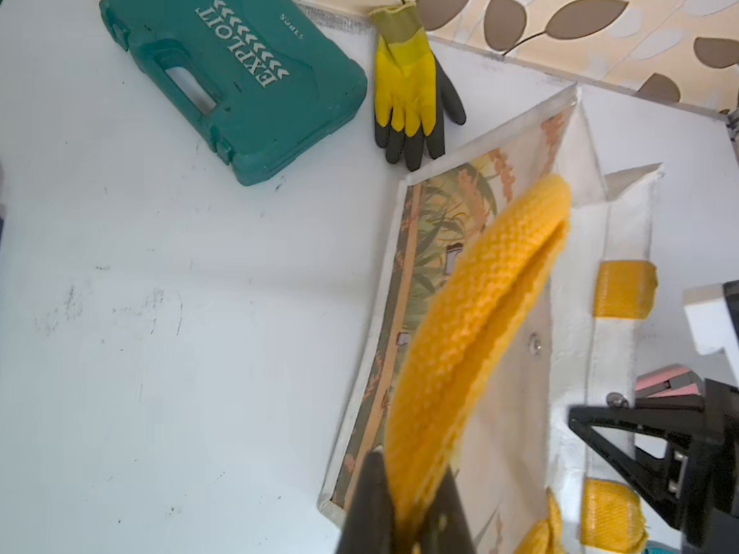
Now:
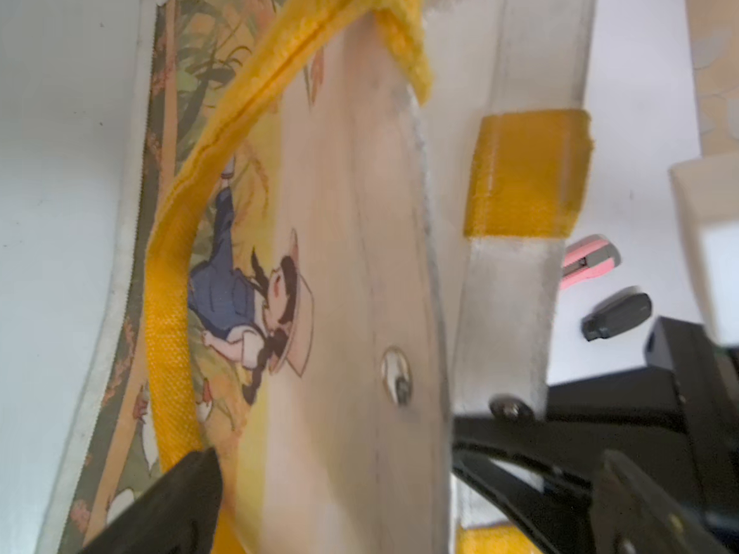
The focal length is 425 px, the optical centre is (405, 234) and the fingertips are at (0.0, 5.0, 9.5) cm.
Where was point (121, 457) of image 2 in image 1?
[374, 430]
